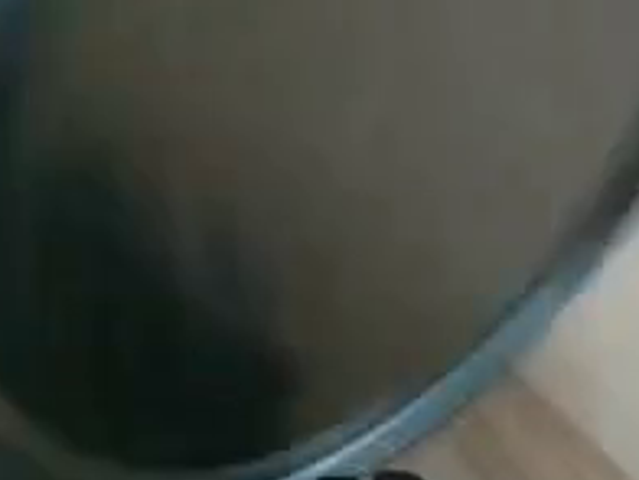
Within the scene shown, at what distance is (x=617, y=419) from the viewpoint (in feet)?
0.386

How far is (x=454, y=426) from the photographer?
12.1 cm

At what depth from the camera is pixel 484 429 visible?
120mm

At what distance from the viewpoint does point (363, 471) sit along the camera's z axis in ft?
0.393

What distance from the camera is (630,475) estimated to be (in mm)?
114

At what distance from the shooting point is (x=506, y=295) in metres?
0.129
